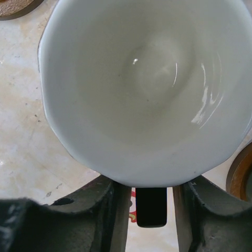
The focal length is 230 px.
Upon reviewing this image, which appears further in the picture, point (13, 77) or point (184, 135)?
point (13, 77)

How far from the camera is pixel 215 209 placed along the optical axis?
6.1 centimetres

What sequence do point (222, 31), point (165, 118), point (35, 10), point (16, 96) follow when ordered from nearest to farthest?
point (222, 31) < point (165, 118) < point (35, 10) < point (16, 96)

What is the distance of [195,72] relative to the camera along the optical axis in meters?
0.10

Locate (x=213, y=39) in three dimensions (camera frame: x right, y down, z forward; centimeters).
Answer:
(3.3, -3.3, 8.3)

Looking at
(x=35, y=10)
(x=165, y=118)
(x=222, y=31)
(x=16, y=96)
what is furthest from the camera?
(x=16, y=96)

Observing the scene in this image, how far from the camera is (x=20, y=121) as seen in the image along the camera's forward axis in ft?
0.72

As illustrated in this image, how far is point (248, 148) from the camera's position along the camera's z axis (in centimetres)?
20.5

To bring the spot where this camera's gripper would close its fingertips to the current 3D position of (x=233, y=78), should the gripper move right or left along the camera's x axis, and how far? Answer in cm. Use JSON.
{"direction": "right", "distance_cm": 2.3}

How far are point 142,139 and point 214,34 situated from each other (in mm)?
50

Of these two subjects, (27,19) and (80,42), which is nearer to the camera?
(80,42)

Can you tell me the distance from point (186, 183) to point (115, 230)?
0.03m

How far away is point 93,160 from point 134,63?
0.167 feet

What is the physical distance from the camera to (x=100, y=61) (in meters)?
0.10

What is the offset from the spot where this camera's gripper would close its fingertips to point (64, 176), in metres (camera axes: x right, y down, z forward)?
(-0.076, 0.028, 0.084)

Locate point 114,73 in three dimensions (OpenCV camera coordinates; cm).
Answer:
(-0.5, -2.4, 10.5)

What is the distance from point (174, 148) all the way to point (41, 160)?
0.17m

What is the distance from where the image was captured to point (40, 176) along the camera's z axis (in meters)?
0.23

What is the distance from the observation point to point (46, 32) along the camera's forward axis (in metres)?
0.08

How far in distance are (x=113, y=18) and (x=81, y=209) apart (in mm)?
69

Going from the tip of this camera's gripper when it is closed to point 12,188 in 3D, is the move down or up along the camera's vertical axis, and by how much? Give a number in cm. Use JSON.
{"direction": "down", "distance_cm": 4.1}

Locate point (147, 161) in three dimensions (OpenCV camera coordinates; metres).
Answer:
(0.009, 0.014, 0.091)

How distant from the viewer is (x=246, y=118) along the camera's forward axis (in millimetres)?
81

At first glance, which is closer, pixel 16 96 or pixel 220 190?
pixel 220 190

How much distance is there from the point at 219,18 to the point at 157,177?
0.07 m

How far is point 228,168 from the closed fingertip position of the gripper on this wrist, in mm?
112

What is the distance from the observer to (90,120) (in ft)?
0.31
